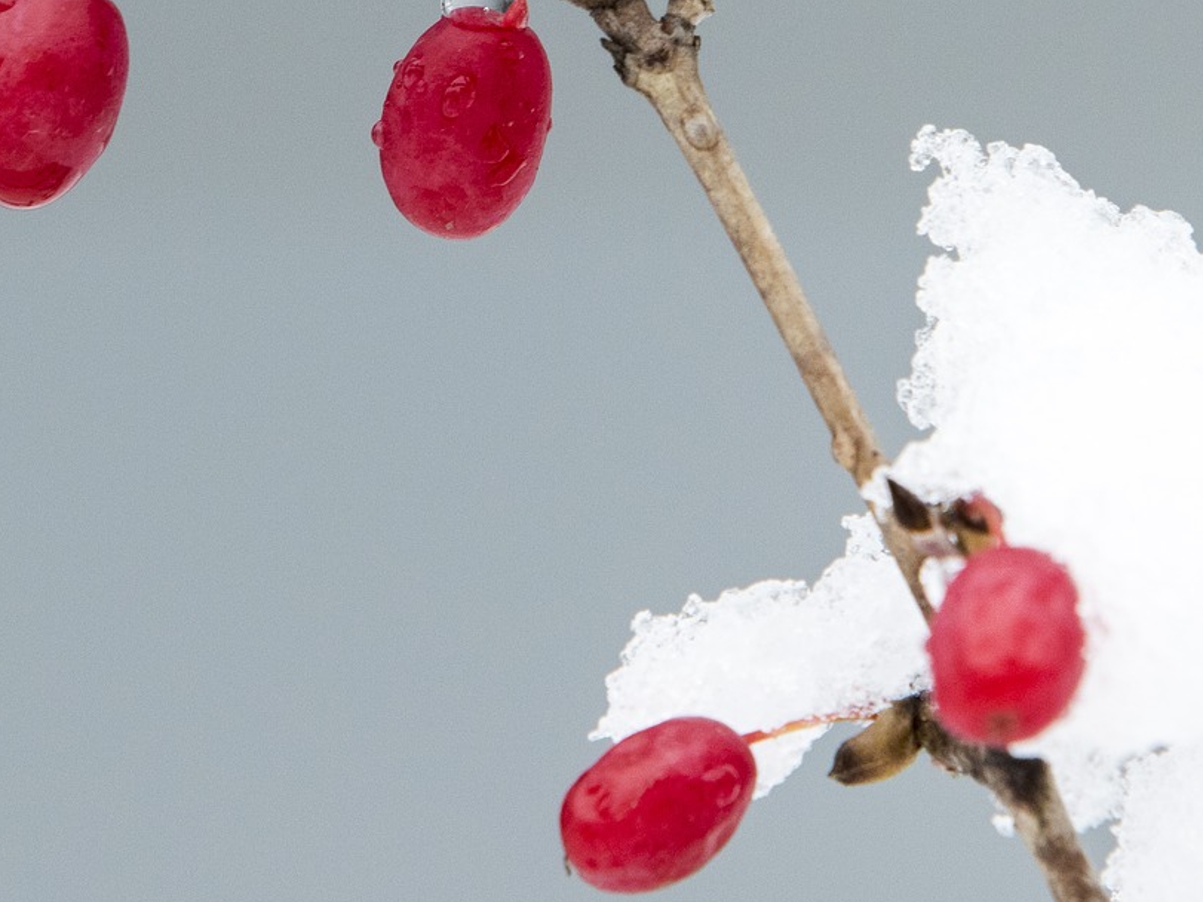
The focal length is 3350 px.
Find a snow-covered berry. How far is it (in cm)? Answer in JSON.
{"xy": [1006, 647], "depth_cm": 18.1}
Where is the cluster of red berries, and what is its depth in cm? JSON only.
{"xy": [485, 37], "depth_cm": 22.2}
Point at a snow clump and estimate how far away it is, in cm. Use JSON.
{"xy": [1071, 468], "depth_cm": 20.3}
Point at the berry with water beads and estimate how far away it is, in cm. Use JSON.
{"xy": [43, 71], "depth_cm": 21.5}
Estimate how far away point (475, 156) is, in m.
0.222
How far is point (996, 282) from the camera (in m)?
0.220
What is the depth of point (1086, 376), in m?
0.209
